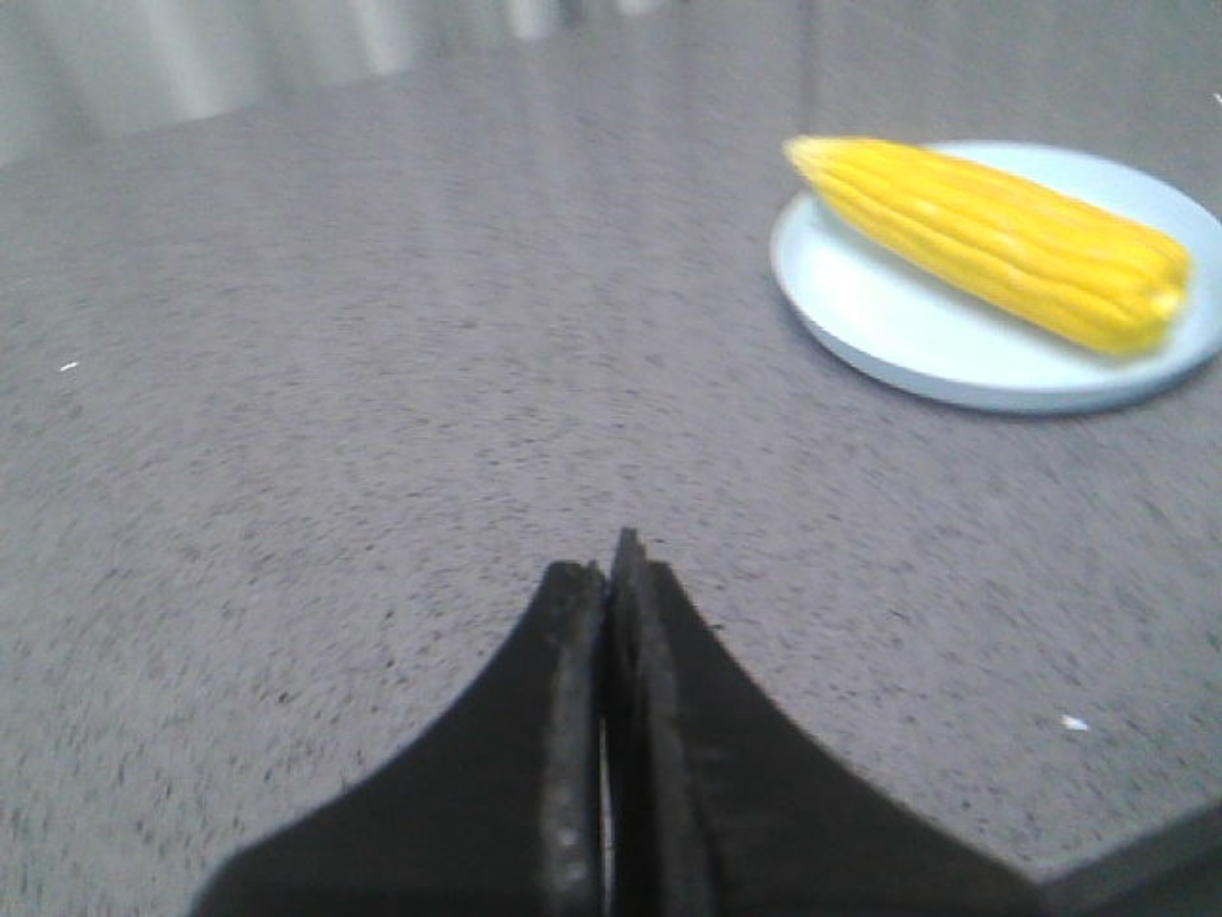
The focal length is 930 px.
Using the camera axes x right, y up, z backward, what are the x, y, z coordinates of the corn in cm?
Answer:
[17.1, 5.5, -34.9]
